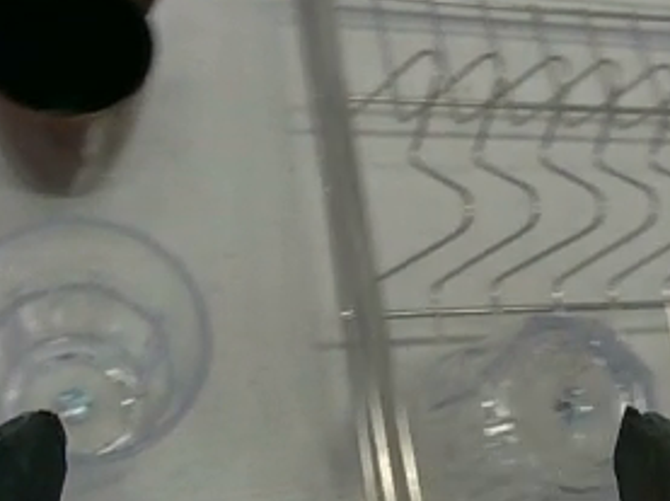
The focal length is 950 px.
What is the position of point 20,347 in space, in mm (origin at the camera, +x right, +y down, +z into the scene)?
(-126, 39, 383)

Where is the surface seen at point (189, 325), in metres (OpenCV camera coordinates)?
(-0.061, 0.032, 0.404)

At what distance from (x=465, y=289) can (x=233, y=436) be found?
0.132 metres

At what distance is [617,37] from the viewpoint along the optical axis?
54.0 centimetres

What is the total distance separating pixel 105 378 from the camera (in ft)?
1.266

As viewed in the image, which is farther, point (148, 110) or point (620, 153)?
point (620, 153)

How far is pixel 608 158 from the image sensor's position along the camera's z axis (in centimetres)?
50.2

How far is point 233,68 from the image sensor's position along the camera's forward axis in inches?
18.26

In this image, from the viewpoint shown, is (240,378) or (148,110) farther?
(148,110)

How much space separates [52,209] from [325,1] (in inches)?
5.79

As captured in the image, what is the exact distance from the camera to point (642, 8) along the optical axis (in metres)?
0.555

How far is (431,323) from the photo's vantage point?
43.4 cm

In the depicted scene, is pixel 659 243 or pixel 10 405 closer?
pixel 10 405

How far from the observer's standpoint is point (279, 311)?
16.44 inches

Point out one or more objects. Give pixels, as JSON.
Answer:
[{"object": "rack", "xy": [383, 463]}]

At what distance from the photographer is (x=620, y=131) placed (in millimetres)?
511

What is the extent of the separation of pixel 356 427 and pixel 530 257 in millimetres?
127

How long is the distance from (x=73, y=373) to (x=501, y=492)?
18.3cm
